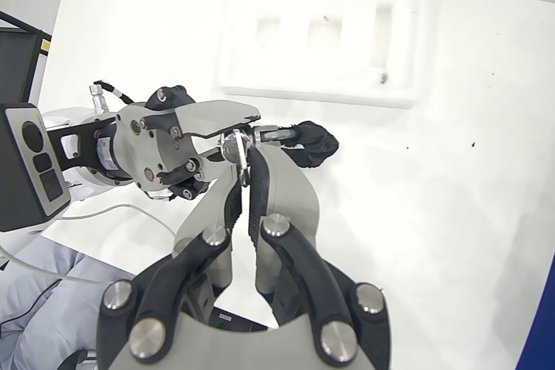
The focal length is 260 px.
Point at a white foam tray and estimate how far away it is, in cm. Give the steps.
Position in the image: (342, 34)
Edges: (226, 23), (425, 37)
Span in pixels = sqrt((425 - 226)**2 + (37 - 23)**2) = 199 px
True span ~ 30.6 cm
Distance from the camera = focal length * true span / span in pixels = 260 * 30.6 / 199 = 40.0 cm
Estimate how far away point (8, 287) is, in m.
0.642
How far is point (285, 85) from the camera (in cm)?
39.4
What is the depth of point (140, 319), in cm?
6.1
